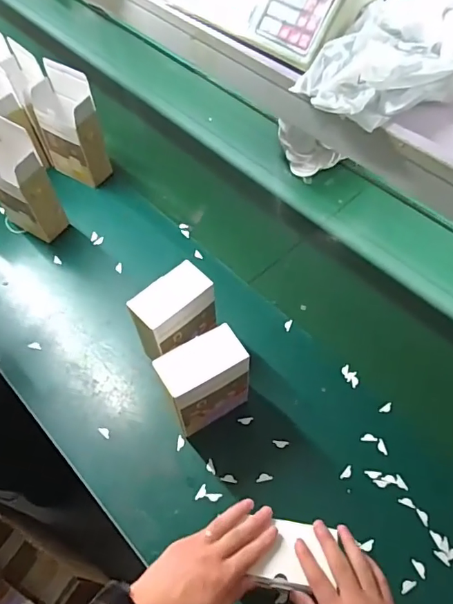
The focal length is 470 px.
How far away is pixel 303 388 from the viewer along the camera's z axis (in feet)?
2.648

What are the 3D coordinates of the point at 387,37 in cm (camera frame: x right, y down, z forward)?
(16.0, -26.3, 47.3)

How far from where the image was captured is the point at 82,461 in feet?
2.429

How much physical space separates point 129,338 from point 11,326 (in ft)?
0.741

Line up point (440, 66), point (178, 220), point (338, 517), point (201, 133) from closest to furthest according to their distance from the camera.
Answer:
point (440, 66)
point (338, 517)
point (178, 220)
point (201, 133)

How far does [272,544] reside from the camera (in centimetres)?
52.1

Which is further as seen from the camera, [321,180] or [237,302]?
[321,180]

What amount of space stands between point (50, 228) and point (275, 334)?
1.648 feet

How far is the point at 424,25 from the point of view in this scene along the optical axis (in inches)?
19.27

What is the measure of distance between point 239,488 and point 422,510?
271mm

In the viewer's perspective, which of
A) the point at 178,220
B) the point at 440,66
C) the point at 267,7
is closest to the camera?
the point at 440,66

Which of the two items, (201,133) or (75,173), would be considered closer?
(75,173)

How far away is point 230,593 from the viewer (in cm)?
48.9

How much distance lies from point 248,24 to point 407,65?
194mm

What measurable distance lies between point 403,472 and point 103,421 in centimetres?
47.8

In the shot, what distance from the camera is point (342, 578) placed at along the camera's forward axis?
0.493m

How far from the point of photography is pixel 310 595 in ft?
1.602

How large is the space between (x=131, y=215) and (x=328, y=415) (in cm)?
58.3

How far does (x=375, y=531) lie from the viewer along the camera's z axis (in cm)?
68.3

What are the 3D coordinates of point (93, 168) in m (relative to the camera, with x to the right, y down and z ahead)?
(-0.286, -0.288, 1.022)

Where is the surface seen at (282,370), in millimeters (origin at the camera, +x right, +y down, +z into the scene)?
(96, 118, 824)

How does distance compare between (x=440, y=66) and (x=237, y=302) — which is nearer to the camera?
(x=440, y=66)

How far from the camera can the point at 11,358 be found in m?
0.847
